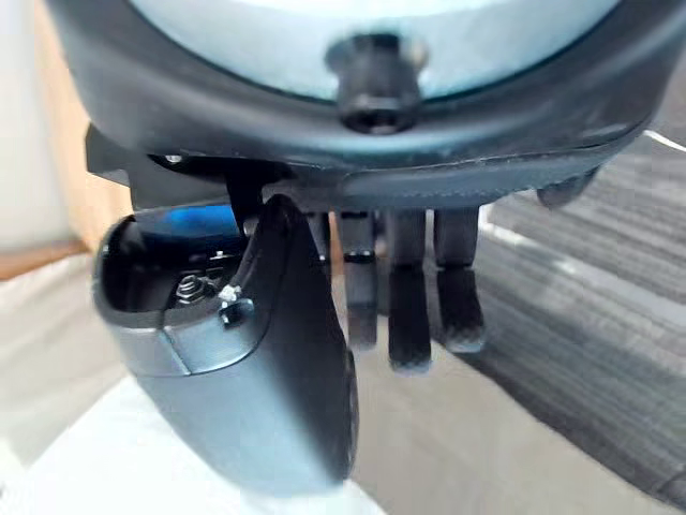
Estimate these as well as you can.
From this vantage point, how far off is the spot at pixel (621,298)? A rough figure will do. 544 millimetres
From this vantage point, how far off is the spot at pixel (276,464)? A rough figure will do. 72 millimetres
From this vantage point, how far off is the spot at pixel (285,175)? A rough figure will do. 72 millimetres
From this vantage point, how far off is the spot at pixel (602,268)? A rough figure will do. 549 millimetres
